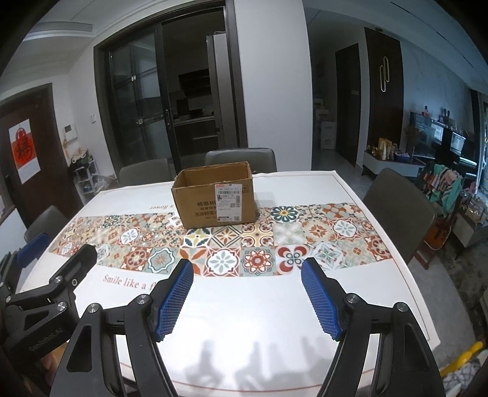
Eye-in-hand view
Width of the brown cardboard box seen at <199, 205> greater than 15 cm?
yep
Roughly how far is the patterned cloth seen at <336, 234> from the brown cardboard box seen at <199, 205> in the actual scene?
40.7 cm
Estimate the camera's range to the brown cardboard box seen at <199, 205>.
53.3 cm
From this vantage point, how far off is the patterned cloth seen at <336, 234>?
49.9 cm
